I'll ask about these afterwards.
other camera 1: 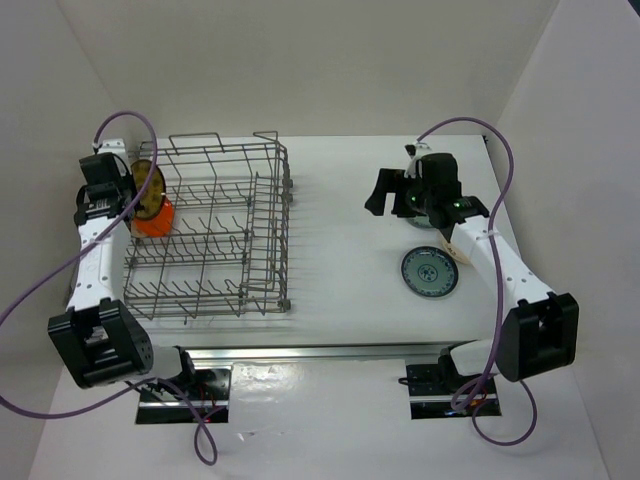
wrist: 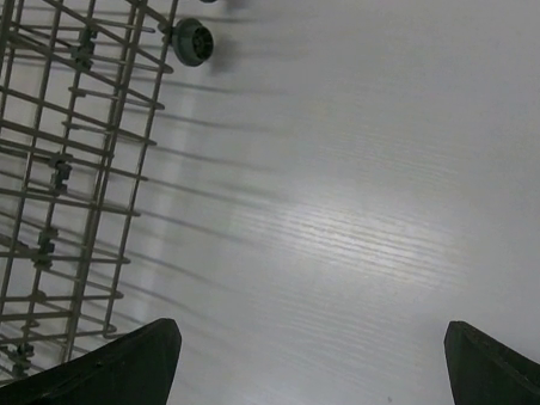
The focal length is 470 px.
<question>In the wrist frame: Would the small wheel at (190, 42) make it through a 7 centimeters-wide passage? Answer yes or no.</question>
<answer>yes</answer>
